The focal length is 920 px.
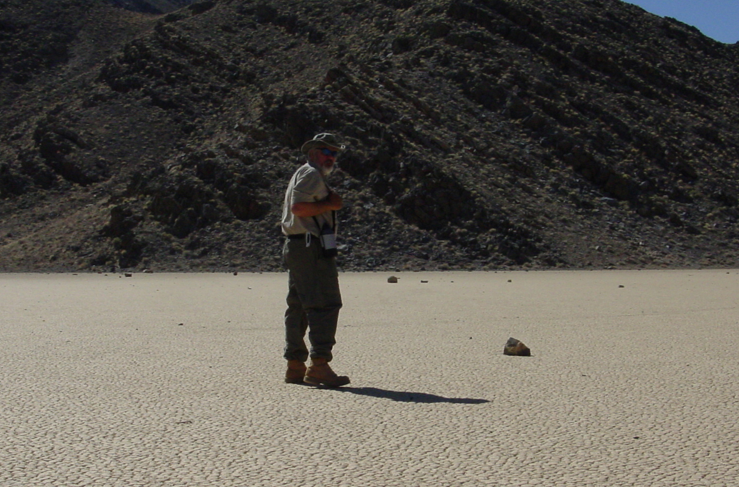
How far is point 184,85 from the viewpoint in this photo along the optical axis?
4631 cm

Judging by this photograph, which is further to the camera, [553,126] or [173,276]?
[553,126]

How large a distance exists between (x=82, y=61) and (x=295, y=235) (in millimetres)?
50566

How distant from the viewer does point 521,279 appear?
76.7 ft

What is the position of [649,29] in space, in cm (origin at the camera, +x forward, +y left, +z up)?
(5358, -1625, 1247)

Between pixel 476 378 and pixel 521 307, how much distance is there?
6.76 meters

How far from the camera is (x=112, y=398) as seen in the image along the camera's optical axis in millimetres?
6000

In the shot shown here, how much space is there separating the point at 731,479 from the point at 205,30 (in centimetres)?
4993

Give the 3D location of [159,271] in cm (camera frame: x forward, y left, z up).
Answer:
(3002, 690, -91)

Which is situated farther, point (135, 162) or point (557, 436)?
point (135, 162)

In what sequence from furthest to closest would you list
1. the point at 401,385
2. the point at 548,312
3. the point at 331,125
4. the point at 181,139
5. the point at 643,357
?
the point at 181,139
the point at 331,125
the point at 548,312
the point at 643,357
the point at 401,385

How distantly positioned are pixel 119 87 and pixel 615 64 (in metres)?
24.9

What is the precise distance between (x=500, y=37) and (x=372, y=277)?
23903 millimetres

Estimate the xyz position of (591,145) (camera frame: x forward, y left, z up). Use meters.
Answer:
(39.02, -9.39, 4.15)

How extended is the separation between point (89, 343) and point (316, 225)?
129 inches

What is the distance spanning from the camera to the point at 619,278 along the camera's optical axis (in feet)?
79.4

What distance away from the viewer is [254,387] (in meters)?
6.49

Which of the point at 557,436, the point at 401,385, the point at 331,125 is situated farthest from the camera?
the point at 331,125

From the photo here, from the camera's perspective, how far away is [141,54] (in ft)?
157

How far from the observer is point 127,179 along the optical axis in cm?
3946

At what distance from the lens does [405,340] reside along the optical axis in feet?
30.7

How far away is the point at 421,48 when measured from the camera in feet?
142

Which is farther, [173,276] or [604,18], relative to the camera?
[604,18]
